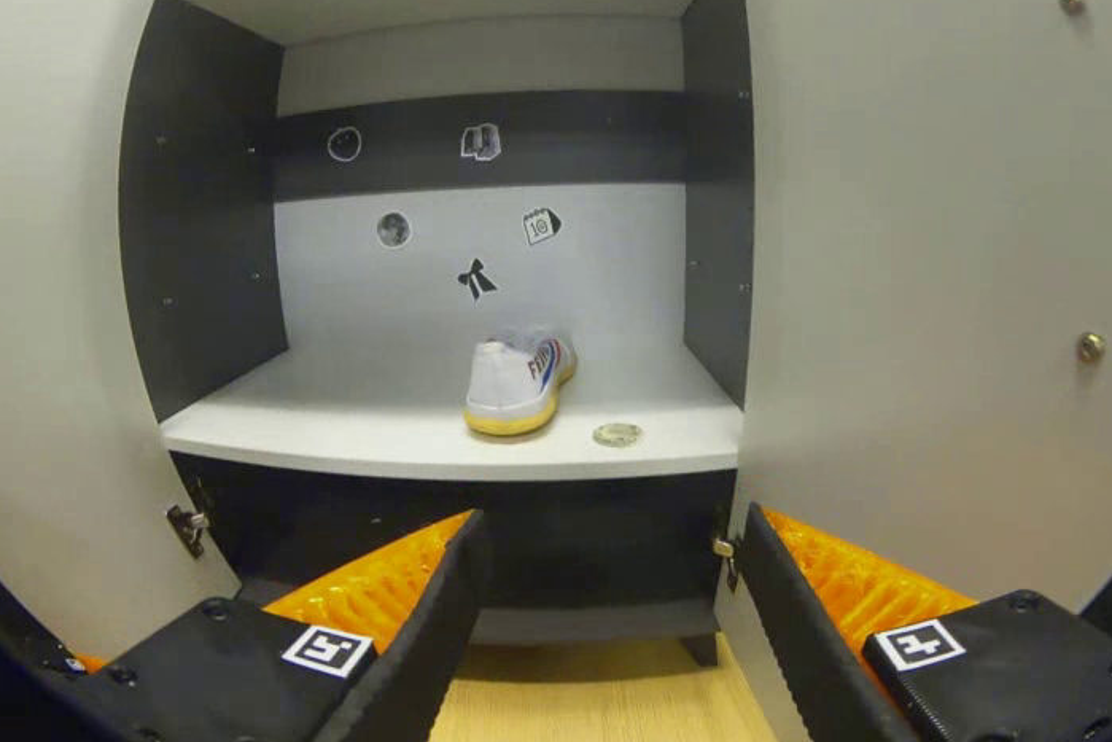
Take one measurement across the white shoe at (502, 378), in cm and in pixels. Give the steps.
Physical span: about 6.5 cm
Endpoints: (471, 374), (559, 388)
Apparent span = sqrt((559 - 471)^2 + (388 - 374)^2) = 89 px
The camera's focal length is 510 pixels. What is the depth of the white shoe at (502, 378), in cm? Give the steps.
Distance from the camera = focal length * physical span / apparent span = 510 * 6.5 / 89 = 37.2 cm
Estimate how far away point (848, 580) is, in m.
0.09
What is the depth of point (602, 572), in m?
0.41
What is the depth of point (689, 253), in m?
0.55
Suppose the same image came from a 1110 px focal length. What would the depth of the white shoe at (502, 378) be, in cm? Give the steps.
Distance from the camera = focal length * physical span / apparent span = 1110 * 6.5 / 89 = 81.1 cm
